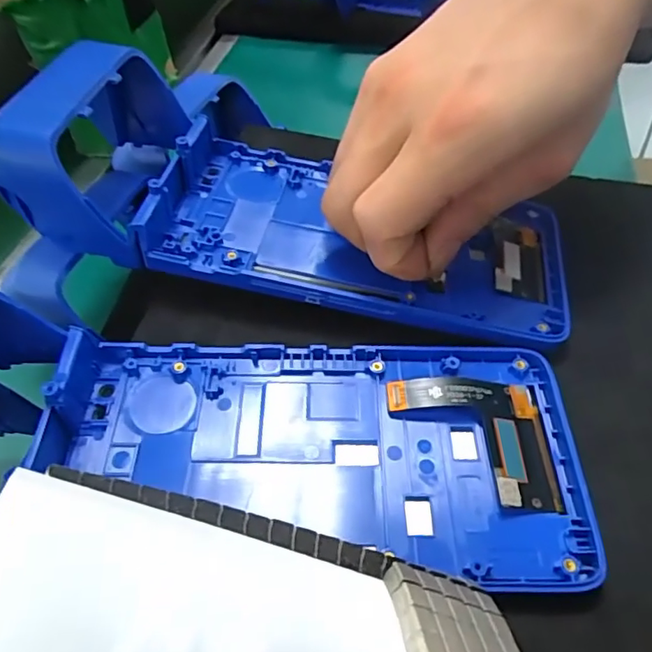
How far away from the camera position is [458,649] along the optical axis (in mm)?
116

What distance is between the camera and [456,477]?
6.84 inches

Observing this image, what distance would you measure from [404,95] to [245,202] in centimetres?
8.6

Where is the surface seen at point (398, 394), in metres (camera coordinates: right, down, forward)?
(0.025, 0.023, 0.186)

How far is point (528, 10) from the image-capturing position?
172 millimetres

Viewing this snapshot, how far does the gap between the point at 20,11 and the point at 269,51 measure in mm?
204

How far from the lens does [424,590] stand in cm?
12.6

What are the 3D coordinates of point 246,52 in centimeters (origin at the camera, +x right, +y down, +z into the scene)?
(-6.5, -22.3, 45.1)

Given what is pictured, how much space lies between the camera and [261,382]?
192 millimetres

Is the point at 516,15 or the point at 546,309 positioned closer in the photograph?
the point at 516,15

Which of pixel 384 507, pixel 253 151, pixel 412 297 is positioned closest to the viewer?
pixel 384 507

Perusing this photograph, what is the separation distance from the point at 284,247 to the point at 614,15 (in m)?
0.135

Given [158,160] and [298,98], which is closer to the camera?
[158,160]

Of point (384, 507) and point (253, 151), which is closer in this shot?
point (384, 507)

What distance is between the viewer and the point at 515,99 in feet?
0.535

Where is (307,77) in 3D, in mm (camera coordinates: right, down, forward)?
(-14, -194, 430)

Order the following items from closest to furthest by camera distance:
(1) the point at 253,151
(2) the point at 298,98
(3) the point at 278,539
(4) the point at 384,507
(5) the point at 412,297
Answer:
(3) the point at 278,539 → (4) the point at 384,507 → (5) the point at 412,297 → (1) the point at 253,151 → (2) the point at 298,98

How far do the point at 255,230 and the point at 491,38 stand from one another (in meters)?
0.110

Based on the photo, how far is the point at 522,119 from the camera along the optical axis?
0.165m

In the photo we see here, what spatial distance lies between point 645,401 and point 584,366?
24mm

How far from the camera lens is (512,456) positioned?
0.576ft

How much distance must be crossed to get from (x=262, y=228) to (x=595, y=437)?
147 mm

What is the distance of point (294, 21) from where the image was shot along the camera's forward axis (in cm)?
45.8
